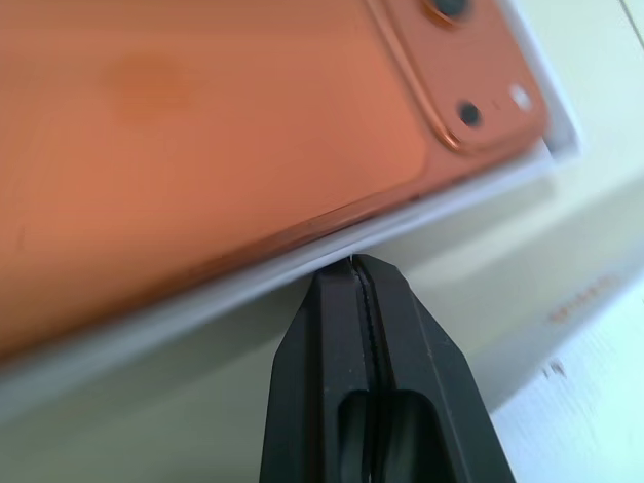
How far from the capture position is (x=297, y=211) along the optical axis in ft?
0.272

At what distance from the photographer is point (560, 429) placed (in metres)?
0.114

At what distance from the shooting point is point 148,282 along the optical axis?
0.233 feet

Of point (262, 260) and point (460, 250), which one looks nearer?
point (262, 260)

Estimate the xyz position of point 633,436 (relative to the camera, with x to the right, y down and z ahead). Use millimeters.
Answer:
(94, 59, 123)

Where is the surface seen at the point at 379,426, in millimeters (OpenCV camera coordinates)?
(9, 28, 62)

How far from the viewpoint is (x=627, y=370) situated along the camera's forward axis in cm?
12.9

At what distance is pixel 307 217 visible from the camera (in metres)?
0.083

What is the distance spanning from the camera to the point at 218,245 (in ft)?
0.250

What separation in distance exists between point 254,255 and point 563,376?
0.100 m

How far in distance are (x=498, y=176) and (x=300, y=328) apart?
6.9 centimetres

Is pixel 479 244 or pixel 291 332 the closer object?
pixel 291 332

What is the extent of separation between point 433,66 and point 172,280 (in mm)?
79

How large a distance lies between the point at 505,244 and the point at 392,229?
5.3 centimetres

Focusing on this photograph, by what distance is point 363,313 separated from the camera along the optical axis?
0.238 feet

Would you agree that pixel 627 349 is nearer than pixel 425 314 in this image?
No

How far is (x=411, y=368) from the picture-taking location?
6.2 cm

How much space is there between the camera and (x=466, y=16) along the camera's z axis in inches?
4.09

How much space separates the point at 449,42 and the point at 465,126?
22mm

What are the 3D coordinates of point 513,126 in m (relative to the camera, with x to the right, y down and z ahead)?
(0.049, -0.030, 0.105)
